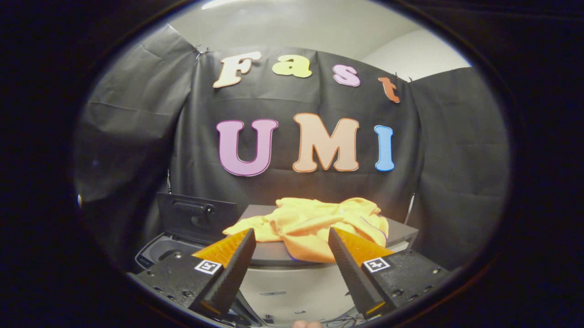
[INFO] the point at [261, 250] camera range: 18.4 centimetres
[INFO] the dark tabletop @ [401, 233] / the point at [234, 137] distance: 72.7 centimetres
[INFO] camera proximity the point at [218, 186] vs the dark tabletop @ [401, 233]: The dark tabletop @ [401, 233]
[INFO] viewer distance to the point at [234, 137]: 64.0 centimetres
